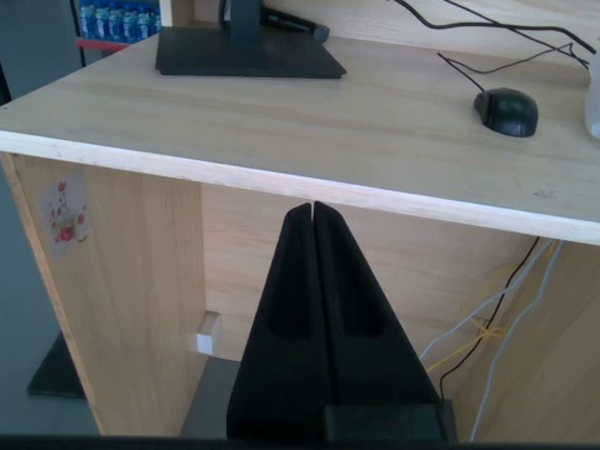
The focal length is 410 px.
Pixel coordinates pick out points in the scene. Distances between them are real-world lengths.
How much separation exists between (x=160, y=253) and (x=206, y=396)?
0.622m

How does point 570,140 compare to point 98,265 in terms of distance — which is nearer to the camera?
point 570,140

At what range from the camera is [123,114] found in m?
0.370

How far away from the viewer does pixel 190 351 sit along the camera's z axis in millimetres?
993

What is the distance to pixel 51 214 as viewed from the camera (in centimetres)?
38.7

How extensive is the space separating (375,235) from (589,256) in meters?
0.383

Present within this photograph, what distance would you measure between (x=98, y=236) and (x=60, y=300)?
88 millimetres

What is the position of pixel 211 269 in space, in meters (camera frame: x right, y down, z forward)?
(-0.223, 0.113, 1.000)

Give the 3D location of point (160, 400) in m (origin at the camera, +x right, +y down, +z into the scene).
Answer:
(-0.291, 0.364, 0.819)

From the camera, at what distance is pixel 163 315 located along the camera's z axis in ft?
2.444

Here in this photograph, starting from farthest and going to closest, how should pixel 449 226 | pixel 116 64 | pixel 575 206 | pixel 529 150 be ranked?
pixel 449 226, pixel 116 64, pixel 529 150, pixel 575 206

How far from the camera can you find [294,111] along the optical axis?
0.414m

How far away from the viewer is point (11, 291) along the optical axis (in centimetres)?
133.7

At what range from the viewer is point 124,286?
0.561 meters

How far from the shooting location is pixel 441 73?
57.4 cm

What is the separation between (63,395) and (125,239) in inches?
31.61

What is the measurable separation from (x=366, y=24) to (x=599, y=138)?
15.47 inches

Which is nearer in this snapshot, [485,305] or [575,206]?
[575,206]

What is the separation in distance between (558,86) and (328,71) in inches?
12.83

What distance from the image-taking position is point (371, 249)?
3.066 ft

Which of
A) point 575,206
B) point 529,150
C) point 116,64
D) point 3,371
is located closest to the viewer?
point 575,206

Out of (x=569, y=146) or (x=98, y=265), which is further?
(x=98, y=265)

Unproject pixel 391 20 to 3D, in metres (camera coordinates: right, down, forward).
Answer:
(0.144, -0.326, 0.667)
